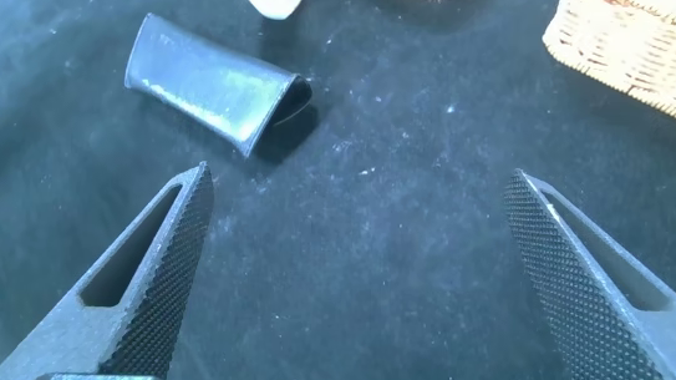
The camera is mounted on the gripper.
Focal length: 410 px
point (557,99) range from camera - 269 mm
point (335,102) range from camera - 315 mm
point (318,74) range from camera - 331 mm
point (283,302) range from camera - 262 mm
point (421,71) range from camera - 306 mm
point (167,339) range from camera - 91 mm
